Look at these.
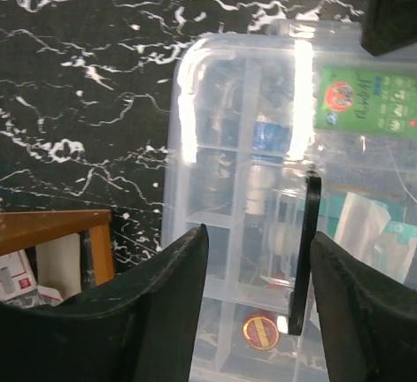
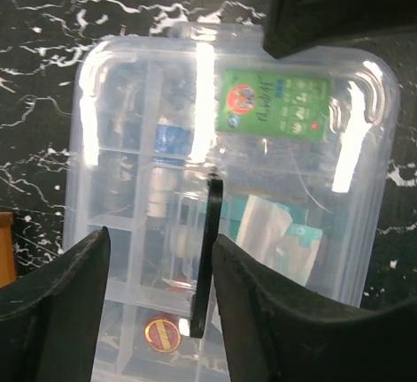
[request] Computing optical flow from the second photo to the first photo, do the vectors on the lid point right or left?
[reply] Right.
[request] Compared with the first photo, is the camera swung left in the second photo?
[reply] No.
